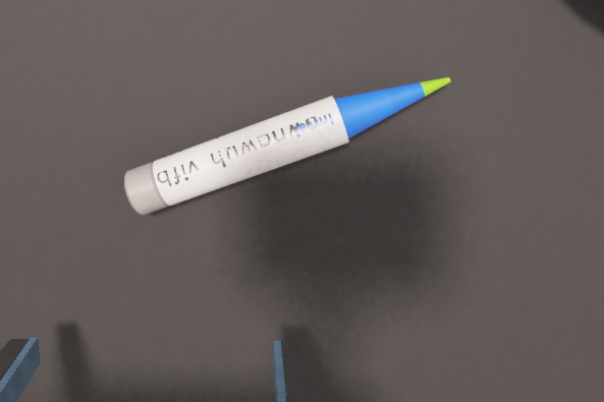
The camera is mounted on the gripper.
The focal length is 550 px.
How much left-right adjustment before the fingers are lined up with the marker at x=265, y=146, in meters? Right 0.033 meters
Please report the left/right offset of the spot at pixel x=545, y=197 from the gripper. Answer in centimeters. Right 12.6 centimeters
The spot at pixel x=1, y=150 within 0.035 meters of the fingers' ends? Nope
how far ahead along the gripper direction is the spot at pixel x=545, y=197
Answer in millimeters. Approximately 24 millimeters
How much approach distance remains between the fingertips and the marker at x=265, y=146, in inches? Approximately 0.4 inches
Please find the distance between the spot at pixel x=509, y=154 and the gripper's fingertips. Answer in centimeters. Approximately 12.9 centimeters
